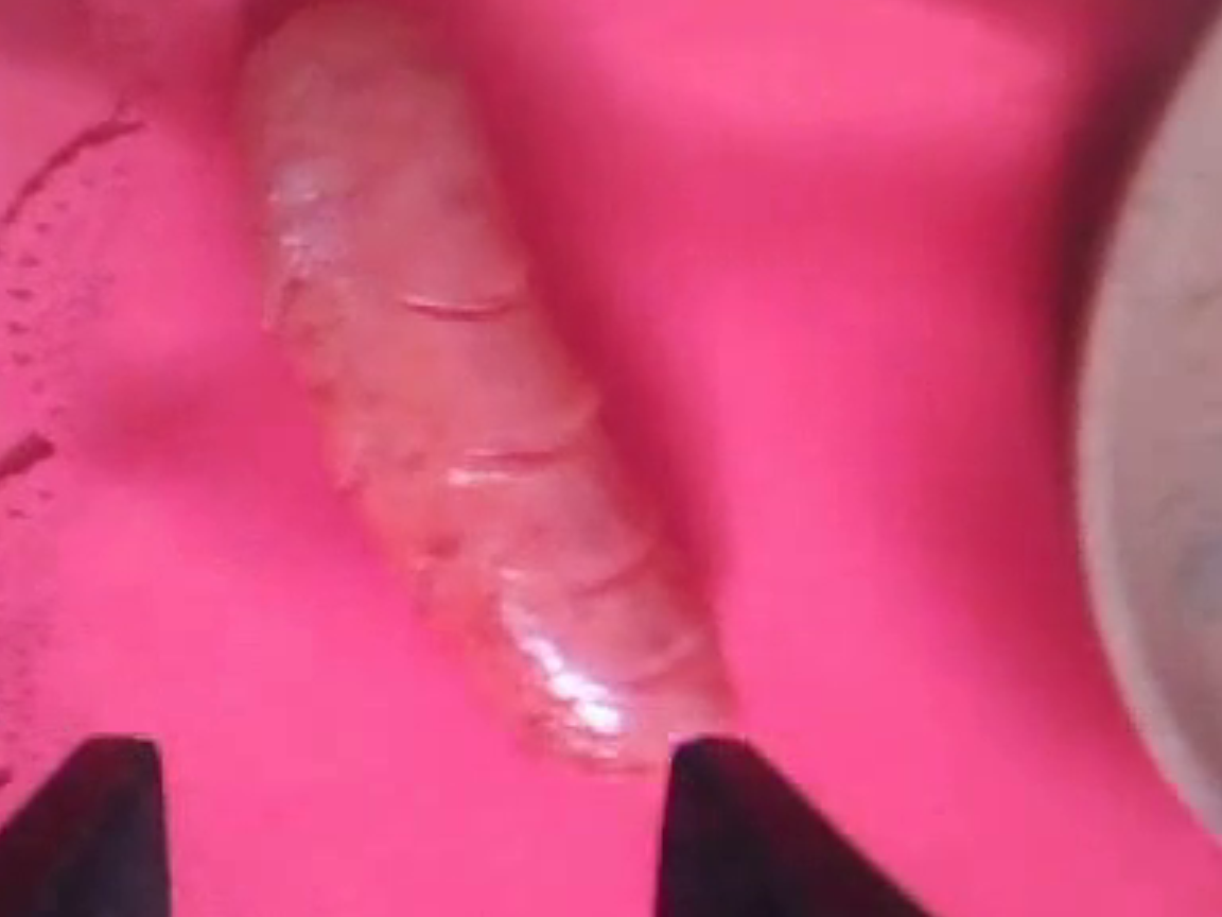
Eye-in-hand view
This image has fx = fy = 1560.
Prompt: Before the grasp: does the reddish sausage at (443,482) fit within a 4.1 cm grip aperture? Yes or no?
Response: yes

